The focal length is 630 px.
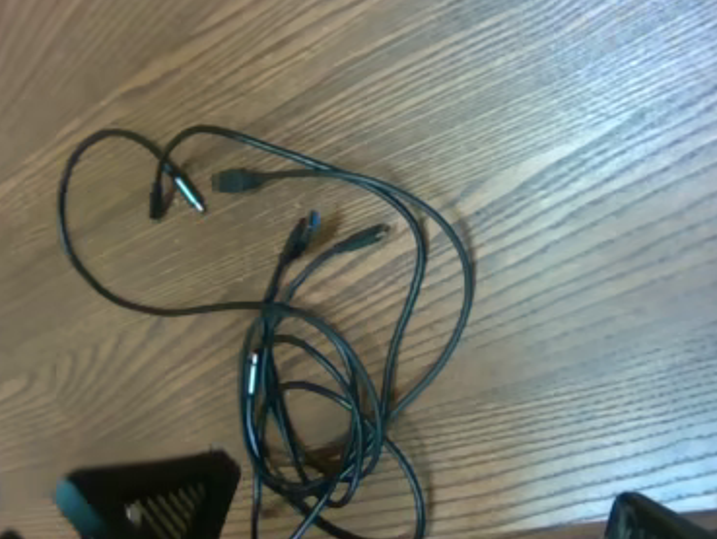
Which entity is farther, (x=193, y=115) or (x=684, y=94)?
(x=193, y=115)

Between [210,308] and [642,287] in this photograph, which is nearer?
[642,287]

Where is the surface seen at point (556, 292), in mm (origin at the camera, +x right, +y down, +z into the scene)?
(102, 12, 338)

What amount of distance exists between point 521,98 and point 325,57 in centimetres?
11.6

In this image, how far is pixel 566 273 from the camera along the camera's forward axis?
33.4 cm

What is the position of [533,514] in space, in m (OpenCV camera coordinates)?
(0.098, 0.139, 0.363)

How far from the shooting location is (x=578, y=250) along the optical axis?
0.330 metres

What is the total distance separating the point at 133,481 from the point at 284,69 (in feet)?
0.850

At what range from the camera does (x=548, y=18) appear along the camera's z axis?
0.318 meters

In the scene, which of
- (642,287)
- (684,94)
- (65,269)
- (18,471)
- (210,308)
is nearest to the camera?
(684,94)

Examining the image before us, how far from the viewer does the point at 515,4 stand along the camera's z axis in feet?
1.061

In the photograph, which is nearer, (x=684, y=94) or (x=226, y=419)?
(x=684, y=94)

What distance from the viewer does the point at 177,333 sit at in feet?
1.503

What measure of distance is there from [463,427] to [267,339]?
13.8 centimetres

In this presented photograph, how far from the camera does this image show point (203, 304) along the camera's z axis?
17.43 inches

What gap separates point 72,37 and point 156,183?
138 millimetres

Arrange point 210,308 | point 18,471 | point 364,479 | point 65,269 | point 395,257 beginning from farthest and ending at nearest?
1. point 18,471
2. point 65,269
3. point 210,308
4. point 364,479
5. point 395,257

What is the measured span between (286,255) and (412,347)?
3.82 inches

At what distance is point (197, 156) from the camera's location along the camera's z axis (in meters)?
0.424

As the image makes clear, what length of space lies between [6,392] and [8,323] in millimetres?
72

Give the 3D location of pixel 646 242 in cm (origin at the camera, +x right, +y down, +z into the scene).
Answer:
(13.7, -1.3, 31.6)

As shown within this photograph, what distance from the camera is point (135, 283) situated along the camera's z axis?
0.468m

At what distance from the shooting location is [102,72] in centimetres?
44.8
